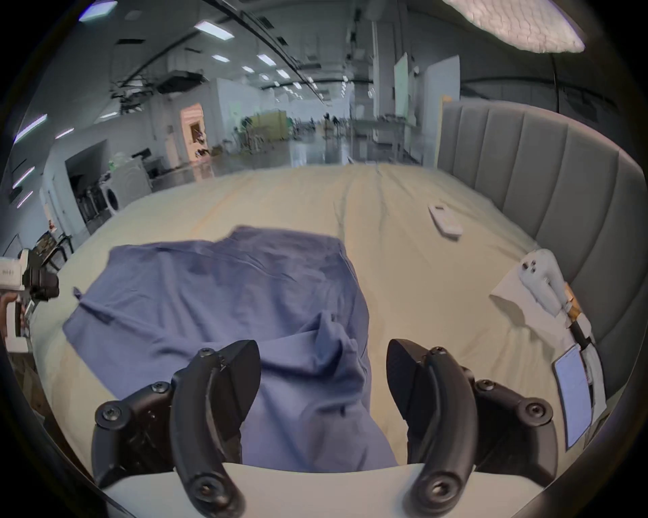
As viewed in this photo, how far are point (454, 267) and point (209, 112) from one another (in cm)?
780.2

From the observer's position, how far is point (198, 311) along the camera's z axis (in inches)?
8.06

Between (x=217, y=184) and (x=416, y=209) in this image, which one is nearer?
(x=416, y=209)

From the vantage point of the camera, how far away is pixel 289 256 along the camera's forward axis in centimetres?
26.5

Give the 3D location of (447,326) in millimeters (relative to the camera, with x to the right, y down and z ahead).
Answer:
(141, 77, 182)

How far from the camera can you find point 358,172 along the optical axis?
24.95 inches

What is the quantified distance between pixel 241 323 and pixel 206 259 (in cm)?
14.1

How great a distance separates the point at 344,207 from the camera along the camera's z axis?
409 millimetres

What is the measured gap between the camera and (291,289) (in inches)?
8.85

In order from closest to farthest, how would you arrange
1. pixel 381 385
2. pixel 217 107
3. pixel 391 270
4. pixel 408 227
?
pixel 381 385 → pixel 391 270 → pixel 408 227 → pixel 217 107

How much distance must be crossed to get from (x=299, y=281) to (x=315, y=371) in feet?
0.371

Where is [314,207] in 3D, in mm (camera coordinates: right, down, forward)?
(-22, -114, 414)

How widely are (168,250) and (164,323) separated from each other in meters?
0.183

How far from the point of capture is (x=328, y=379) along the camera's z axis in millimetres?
144

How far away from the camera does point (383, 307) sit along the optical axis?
212mm

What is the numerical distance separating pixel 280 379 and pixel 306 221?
288mm

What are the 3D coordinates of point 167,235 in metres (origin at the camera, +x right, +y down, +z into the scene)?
(-0.390, -0.058, 0.373)

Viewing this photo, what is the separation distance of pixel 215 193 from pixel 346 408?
70.0 centimetres

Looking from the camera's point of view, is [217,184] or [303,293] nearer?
[303,293]

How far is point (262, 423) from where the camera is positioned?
0.116m

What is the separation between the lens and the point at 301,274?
0.242m

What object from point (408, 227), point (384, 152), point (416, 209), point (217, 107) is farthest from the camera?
point (217, 107)

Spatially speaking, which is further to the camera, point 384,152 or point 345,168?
point 384,152
